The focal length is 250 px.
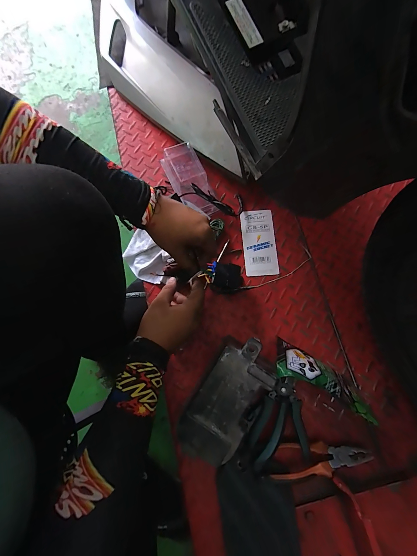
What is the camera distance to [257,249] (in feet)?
1.723

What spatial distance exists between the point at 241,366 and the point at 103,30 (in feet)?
2.914

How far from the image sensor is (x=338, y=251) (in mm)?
524

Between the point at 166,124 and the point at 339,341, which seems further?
the point at 166,124

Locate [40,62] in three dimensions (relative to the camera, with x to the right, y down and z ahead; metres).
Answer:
(-0.594, -0.760, 0.879)

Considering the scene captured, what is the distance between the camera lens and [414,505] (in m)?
0.400

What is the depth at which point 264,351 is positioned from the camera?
1.546 ft

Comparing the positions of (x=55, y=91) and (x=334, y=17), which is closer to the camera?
(x=334, y=17)

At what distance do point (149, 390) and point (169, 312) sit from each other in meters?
0.111

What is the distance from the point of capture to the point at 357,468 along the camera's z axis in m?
0.436

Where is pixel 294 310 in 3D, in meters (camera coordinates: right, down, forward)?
(0.174, 0.066, 0.494)

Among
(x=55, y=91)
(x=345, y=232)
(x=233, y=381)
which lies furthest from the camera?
(x=55, y=91)

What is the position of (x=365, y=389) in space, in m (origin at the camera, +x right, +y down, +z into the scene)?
(0.296, 0.210, 0.457)

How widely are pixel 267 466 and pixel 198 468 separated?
0.387 ft

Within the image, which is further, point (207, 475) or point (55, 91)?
point (55, 91)

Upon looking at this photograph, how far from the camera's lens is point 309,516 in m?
0.404

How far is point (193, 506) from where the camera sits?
40.6 cm

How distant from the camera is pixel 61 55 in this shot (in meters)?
0.876

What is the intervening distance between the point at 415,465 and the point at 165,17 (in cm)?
113.0

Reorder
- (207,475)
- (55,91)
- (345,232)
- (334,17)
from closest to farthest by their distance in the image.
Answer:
(334,17) → (207,475) → (345,232) → (55,91)

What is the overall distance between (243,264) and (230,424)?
29.3 cm

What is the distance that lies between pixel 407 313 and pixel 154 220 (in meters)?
0.417

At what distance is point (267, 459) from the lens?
40.3 cm
